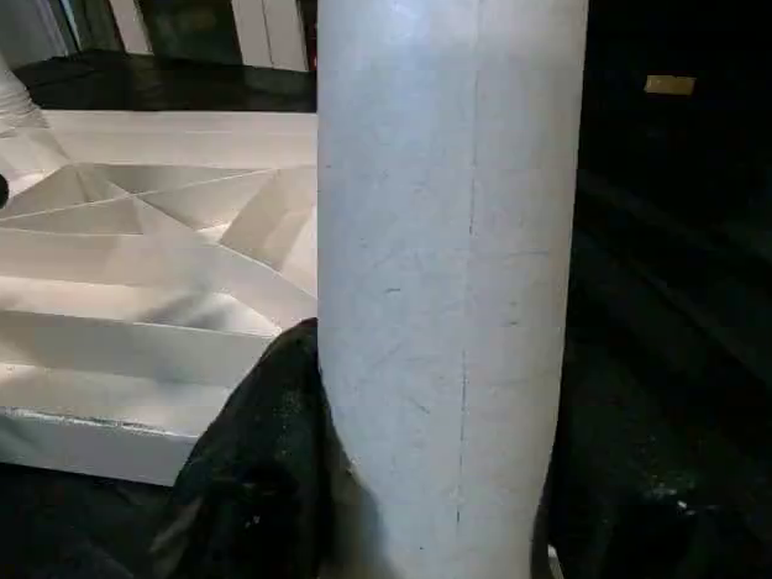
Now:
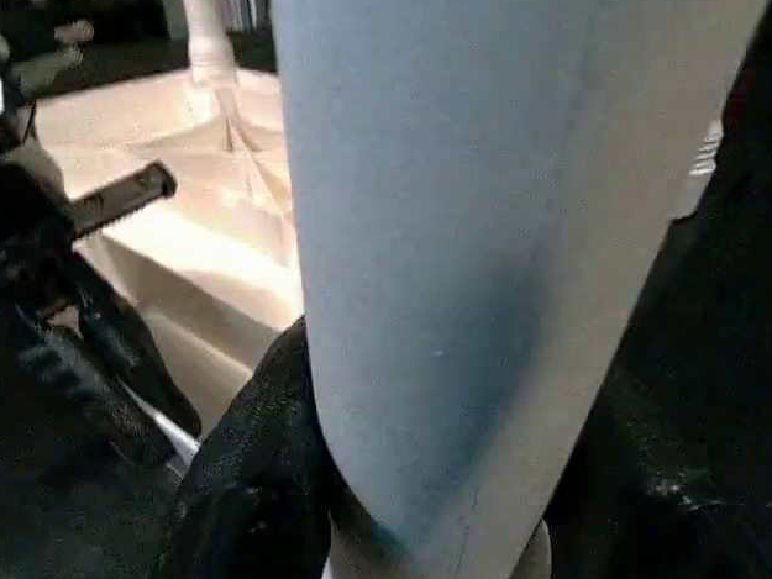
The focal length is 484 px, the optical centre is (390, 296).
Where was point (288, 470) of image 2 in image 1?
on the gripper
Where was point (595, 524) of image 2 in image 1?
on the gripper
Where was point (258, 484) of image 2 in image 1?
on the gripper
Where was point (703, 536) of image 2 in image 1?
on the gripper
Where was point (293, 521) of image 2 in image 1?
on the gripper
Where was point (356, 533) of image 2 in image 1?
on the gripper
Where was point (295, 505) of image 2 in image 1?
on the gripper
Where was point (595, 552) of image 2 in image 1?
on the gripper
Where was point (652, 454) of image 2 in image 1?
on the gripper
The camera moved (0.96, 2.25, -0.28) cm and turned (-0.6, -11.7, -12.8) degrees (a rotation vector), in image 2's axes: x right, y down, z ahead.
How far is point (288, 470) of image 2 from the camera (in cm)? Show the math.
Same point in image 1: it moves with the camera, so can't triangulate
Depth by eye: about 6.4 cm
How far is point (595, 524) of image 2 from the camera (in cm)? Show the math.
Same point in image 1: it moves with the camera, so can't triangulate
Depth by eye: about 7.0 cm
